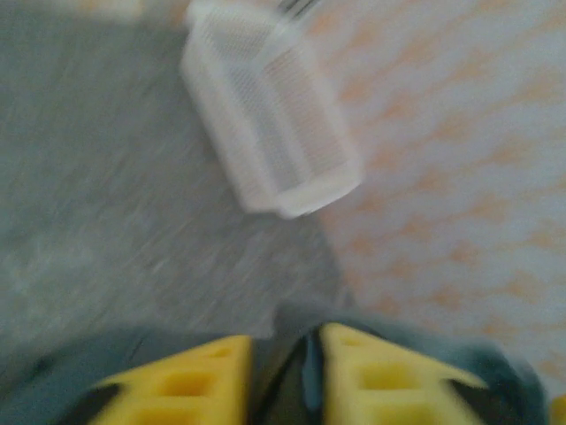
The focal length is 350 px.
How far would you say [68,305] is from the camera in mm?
366

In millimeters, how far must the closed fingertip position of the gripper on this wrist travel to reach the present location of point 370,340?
25

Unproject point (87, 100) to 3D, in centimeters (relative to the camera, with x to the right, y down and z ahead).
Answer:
(-24.8, -14.7, 44.9)

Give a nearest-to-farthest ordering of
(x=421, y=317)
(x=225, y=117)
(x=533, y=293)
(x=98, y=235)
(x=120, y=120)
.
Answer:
(x=98, y=235) < (x=120, y=120) < (x=225, y=117) < (x=533, y=293) < (x=421, y=317)

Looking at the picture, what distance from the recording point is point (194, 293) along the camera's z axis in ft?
1.54

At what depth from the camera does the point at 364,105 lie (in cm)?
64.3

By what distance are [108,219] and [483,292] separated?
60.1cm

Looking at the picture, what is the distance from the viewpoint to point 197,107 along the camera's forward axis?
57.4cm

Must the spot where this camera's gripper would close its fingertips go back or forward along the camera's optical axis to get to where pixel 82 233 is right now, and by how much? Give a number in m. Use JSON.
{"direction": "forward", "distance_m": 0.304}

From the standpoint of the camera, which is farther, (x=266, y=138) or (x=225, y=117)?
(x=266, y=138)

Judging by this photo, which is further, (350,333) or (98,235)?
(98,235)

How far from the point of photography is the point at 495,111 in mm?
519

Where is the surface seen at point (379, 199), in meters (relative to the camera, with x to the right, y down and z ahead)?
(0.195, -0.026, 0.672)

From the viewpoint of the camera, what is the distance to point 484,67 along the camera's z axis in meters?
0.52

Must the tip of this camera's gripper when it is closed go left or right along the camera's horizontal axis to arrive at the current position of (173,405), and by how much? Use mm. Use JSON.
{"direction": "left", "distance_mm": 19}

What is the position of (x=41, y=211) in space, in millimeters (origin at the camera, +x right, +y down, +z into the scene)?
(-259, -2, 376)

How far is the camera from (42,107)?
16.04 inches

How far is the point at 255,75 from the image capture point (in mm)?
699

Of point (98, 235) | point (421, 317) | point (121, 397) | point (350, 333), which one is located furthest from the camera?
point (421, 317)

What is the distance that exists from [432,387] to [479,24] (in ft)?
1.97

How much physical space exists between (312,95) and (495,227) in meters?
0.40

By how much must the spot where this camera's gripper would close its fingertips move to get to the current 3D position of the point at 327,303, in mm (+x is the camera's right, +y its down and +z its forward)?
(90, 133, 557)

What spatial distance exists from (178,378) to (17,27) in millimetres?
521

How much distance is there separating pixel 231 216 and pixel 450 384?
50.6cm

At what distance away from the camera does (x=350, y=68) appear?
643 mm

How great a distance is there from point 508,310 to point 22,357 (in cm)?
67.8

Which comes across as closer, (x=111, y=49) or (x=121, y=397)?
(x=121, y=397)
